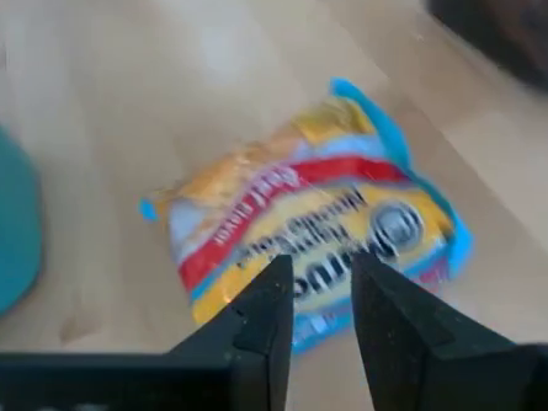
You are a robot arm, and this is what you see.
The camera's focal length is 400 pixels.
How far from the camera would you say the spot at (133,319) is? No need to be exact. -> 8 inches.
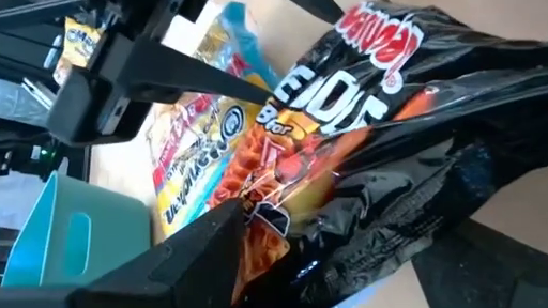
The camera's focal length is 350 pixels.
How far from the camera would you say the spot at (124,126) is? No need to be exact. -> 8 inches.
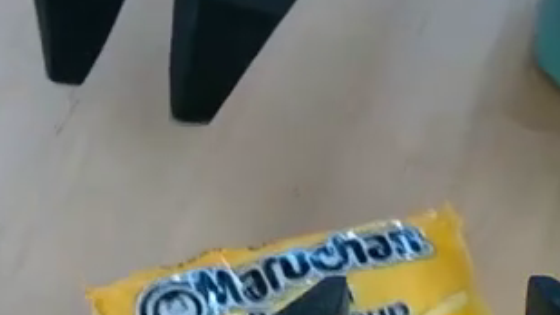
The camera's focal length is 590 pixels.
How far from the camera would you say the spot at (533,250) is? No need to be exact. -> 9 inches.
